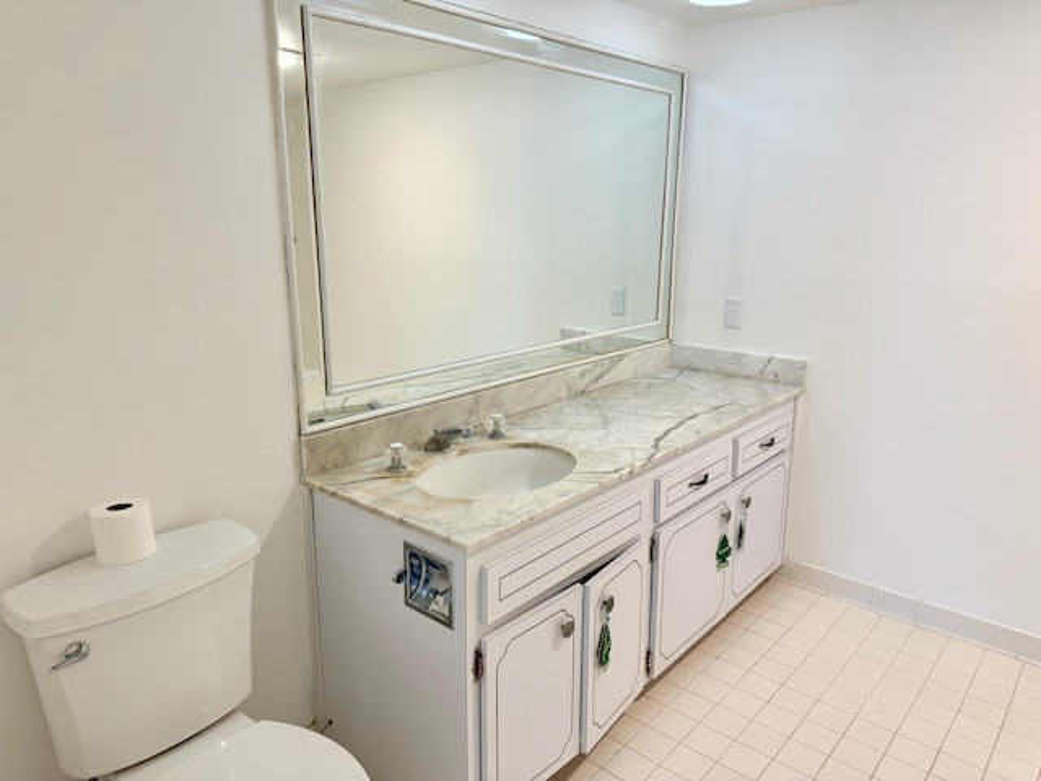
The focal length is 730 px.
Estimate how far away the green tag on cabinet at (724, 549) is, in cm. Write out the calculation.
Edges: (727, 535), (719, 568)
Physical size ~ 11.1 cm
Size in pixels = sqrt((727 - 719)**2 + (568 - 535)**2) = 34 px
Depth = focal length * physical size / size in pixels = 730 * 11.1 / 34 = 238.3 cm
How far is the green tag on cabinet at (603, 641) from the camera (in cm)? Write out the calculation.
Edges: (607, 620), (601, 667)
Physical size ~ 12.1 cm
Size in pixels = sqrt((607 - 601)**2 + (667 - 620)**2) = 47 px
Depth = focal length * physical size / size in pixels = 730 * 12.1 / 47 = 187.9 cm
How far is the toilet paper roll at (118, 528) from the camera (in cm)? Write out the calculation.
Edges: (119, 500), (128, 564)
Physical size ~ 12.1 cm
Size in pixels = sqrt((128 - 119)**2 + (564 - 500)**2) = 65 px
Depth = focal length * physical size / size in pixels = 730 * 12.1 / 65 = 135.9 cm
